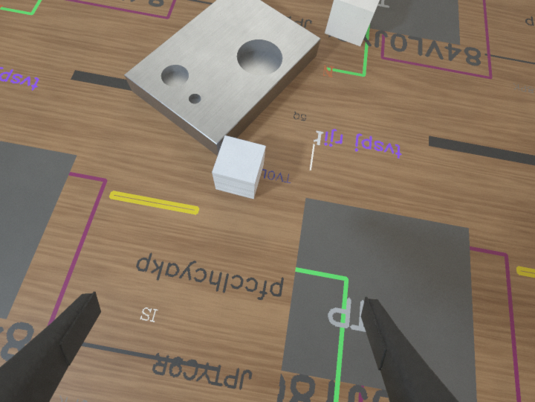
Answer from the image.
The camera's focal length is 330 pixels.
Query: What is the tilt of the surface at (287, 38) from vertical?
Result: 90°
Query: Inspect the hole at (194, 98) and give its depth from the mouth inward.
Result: 0.6 centimetres
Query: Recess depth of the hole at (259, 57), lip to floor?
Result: 1.2 centimetres
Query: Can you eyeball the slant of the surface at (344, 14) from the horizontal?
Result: 90°
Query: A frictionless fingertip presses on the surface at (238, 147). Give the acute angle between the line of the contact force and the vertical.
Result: 0°
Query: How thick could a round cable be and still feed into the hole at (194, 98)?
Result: 1.0 centimetres
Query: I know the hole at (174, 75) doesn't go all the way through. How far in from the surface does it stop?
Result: 0.7 centimetres
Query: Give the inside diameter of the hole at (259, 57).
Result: 3.8 centimetres
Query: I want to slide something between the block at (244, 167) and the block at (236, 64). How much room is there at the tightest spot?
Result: 0.4 centimetres
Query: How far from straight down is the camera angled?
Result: 20°
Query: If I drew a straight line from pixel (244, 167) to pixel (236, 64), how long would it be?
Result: 9.9 centimetres
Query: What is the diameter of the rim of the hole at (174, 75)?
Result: 2.2 centimetres
